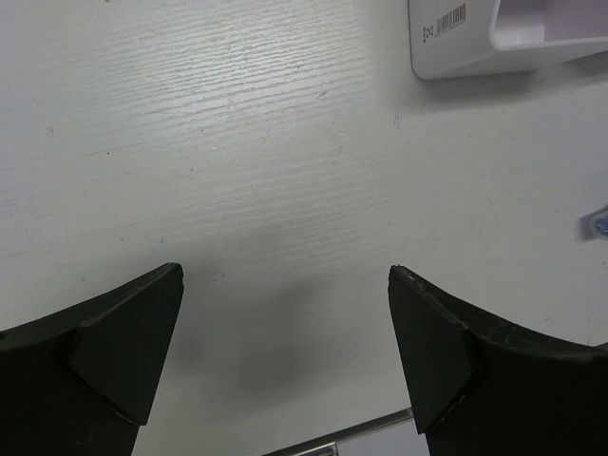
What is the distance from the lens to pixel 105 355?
93mm

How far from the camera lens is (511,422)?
65 millimetres

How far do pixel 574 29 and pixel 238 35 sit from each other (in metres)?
0.196

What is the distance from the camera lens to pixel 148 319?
0.387 ft

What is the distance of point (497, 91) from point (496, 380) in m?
0.227

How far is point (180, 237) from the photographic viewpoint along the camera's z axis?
0.221 metres

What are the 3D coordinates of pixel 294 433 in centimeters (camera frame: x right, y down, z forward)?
(-0.1, 14.2, 26.0)

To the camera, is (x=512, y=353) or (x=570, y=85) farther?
(x=570, y=85)

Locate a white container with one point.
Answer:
[503, 38]

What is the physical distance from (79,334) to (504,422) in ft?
0.288

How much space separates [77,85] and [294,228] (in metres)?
0.143

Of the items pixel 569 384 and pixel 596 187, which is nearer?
pixel 569 384

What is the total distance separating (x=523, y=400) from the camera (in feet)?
0.198

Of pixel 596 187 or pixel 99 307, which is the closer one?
pixel 99 307

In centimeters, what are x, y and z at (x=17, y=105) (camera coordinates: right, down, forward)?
(-14.7, -6.6, 19.4)

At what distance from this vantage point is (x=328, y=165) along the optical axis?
0.749 ft

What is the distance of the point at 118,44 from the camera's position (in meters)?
0.197

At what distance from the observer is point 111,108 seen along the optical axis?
202mm
